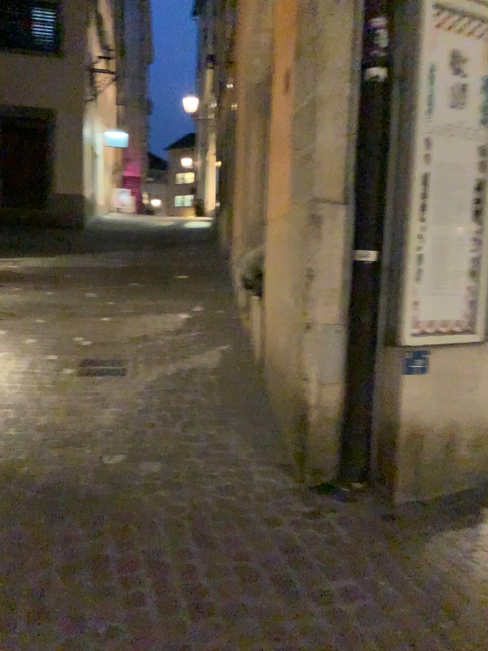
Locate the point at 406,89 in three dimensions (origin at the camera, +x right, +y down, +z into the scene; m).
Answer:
(0.76, -1.06, 2.50)

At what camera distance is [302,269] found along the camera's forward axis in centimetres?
265

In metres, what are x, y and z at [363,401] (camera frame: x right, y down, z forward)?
(0.60, 0.41, 2.69)

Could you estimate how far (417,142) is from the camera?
2.55 meters

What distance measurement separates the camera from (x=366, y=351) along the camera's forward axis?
8.75ft

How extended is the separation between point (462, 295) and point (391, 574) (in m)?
1.43

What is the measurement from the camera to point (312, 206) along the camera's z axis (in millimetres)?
2658

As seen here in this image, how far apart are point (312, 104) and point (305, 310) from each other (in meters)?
1.00

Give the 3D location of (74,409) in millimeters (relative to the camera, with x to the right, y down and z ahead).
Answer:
(-1088, 585, 3479)

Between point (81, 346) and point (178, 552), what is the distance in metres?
3.07

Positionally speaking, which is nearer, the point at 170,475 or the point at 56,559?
the point at 56,559

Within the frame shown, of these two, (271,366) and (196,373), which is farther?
(196,373)

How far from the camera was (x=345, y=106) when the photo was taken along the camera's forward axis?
263cm

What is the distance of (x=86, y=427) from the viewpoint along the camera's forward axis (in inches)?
127

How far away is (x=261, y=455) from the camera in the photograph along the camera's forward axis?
9.94ft

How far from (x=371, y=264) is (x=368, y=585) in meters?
1.41

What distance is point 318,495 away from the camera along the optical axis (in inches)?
103

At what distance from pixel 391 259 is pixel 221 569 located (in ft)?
5.15

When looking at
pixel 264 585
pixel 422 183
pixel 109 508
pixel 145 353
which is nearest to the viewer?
pixel 264 585

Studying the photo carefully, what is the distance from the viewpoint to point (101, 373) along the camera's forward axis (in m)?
4.18

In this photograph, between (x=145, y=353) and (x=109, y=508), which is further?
(x=145, y=353)

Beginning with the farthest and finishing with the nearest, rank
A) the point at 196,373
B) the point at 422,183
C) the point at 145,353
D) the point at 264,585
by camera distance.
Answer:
1. the point at 145,353
2. the point at 196,373
3. the point at 422,183
4. the point at 264,585

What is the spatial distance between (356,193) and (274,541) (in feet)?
5.38
